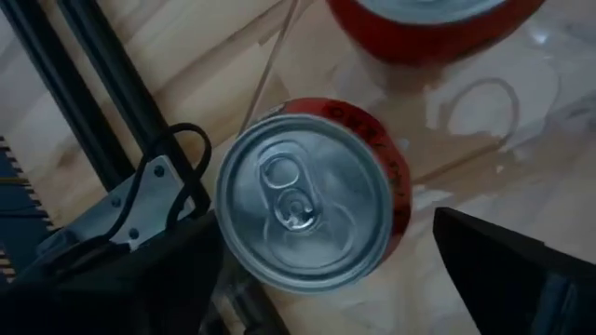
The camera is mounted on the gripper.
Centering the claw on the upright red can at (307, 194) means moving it 1 centimetre left and 2 centimetres up.
